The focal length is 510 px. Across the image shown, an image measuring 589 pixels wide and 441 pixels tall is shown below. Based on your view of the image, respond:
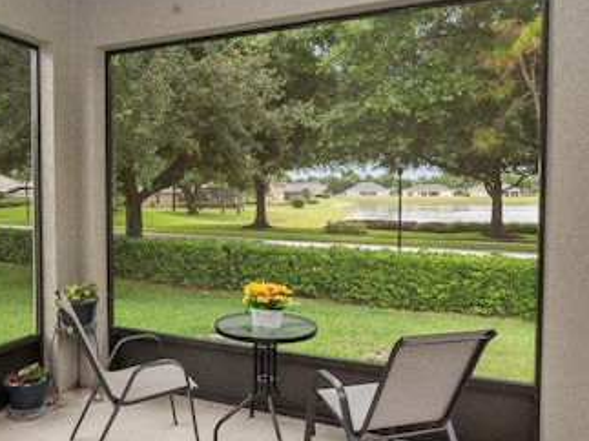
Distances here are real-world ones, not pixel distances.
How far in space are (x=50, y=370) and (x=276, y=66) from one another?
282 cm

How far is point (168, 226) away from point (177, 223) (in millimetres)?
87

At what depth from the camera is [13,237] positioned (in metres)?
3.31

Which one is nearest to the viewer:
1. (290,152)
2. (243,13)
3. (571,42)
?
(571,42)

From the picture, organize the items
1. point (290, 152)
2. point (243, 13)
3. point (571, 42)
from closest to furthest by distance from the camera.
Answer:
1. point (571, 42)
2. point (243, 13)
3. point (290, 152)

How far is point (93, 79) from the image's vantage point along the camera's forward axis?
137 inches

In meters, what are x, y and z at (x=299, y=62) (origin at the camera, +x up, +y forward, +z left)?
(1.19, 3.86, -0.01)

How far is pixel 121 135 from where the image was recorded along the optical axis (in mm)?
3862

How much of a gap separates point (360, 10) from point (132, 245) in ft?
8.11

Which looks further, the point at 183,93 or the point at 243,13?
the point at 183,93

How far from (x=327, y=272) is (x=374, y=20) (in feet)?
6.09

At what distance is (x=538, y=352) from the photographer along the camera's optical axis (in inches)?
114

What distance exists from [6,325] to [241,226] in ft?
6.17

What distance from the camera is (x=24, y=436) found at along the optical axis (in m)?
2.78

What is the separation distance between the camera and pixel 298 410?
328 cm

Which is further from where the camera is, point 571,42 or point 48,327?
point 48,327

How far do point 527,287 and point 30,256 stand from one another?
3.39 meters

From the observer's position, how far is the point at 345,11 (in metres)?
3.00

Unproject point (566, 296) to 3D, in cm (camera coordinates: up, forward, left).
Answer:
(-36, 271, -127)

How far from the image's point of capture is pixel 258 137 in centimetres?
408

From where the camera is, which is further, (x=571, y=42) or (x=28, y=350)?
(x=28, y=350)

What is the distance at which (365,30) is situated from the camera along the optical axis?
3583 millimetres

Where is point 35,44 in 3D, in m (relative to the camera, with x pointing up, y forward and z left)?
(1.24, 3.31, 1.82)
